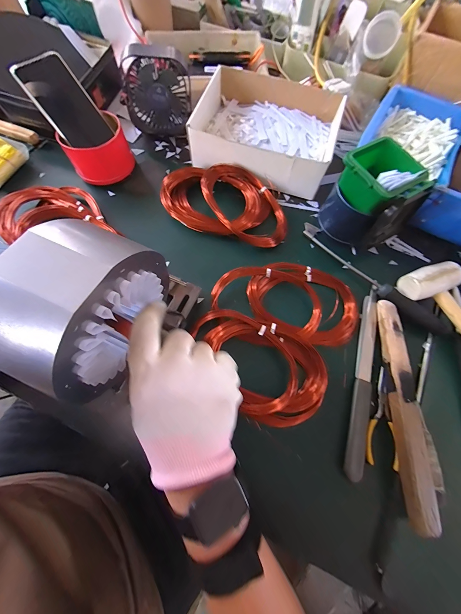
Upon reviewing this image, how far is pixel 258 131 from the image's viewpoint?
17.64 inches

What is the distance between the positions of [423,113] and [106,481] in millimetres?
848

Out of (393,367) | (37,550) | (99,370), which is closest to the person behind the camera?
(99,370)

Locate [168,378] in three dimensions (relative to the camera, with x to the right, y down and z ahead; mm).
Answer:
(-47, 54, 182)

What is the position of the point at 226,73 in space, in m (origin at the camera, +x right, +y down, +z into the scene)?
(-0.008, -0.438, 0.453)

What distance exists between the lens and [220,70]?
0.445m

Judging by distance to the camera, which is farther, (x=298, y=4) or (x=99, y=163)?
(x=298, y=4)

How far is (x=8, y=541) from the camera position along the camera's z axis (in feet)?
0.761

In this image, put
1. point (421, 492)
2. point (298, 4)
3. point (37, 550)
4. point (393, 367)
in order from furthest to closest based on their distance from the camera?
point (298, 4) > point (393, 367) > point (421, 492) > point (37, 550)

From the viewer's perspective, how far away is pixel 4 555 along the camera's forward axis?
0.219 m

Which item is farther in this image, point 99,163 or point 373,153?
point 99,163

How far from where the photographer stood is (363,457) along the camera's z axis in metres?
0.296

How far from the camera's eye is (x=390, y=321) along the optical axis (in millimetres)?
352

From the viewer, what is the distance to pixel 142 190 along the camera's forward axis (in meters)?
0.433

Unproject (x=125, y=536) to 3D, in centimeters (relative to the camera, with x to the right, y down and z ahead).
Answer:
(-15.5, 34.1, 35.9)

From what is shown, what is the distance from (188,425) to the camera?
0.596ft

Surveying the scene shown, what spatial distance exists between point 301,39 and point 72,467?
914 mm

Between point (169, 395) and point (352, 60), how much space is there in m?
0.674

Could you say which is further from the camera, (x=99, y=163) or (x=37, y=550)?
(x=99, y=163)

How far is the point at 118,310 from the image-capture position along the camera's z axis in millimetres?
199

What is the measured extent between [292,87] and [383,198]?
309 millimetres

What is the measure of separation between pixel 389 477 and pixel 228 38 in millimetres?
855

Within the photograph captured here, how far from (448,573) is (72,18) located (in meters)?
1.181
